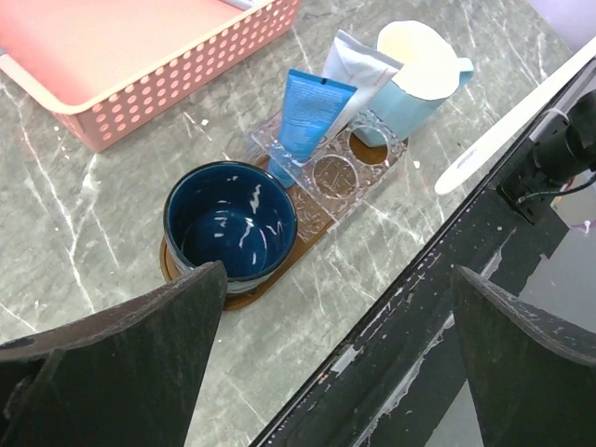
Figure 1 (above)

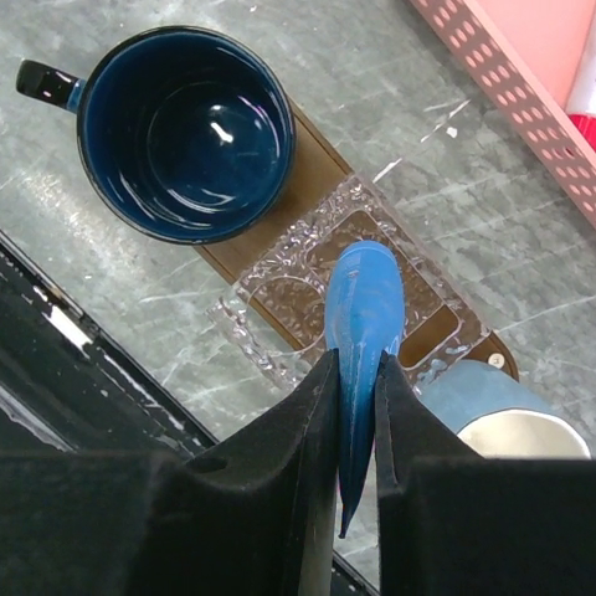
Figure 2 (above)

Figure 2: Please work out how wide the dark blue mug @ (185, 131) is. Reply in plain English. Measured across, the dark blue mug @ (185, 131) comes to 8.6cm.
